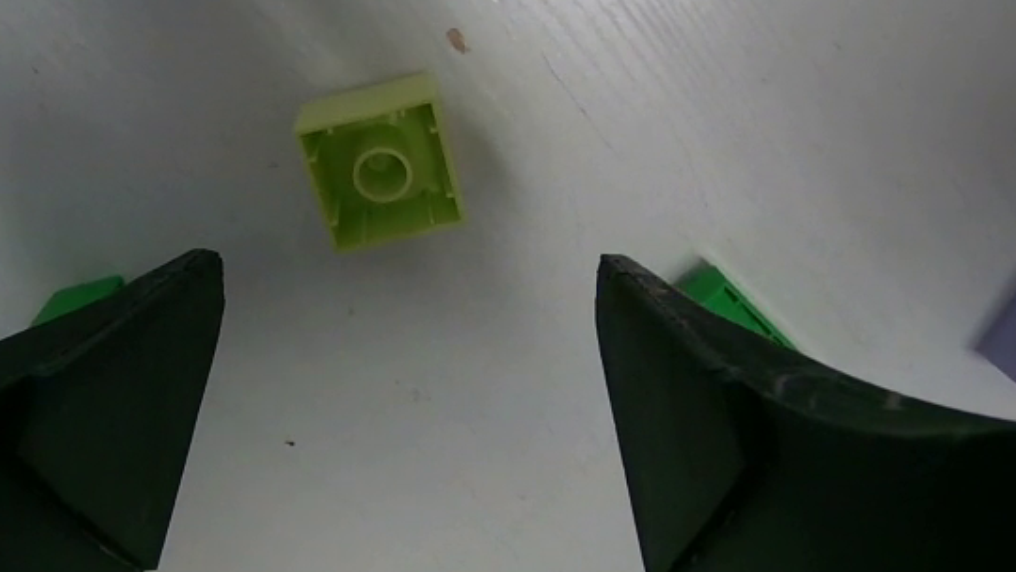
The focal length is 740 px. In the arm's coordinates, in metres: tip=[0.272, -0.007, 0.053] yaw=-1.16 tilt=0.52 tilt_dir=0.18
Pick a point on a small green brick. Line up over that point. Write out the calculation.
Small green brick: pixel (377, 155)
Where the gripper would land: (397, 225)
Error right in the image ≈ -0.003 m
Error up in the image ≈ 0.016 m
Image right, in the arm's axes = (cos(yaw), sin(yaw)) = (cos(-1.16), sin(-1.16)) = (0.399, -0.917)
Image up, in the arm's axes = (-sin(yaw), cos(yaw)) = (0.917, 0.399)
Move = error right × image right + error up × image up = -0.003 × (0.399, -0.917) + 0.016 × (0.917, 0.399) = (0.013, 0.009) m
Goal = tip + move = (0.272, -0.007) + (0.013, 0.009) = (0.285, 0.002) m
Length of the move = √(0.013² + 0.009²) = 0.016 m
Lined up already (within 0.02 m)? 0.016 < 0.02, so yes
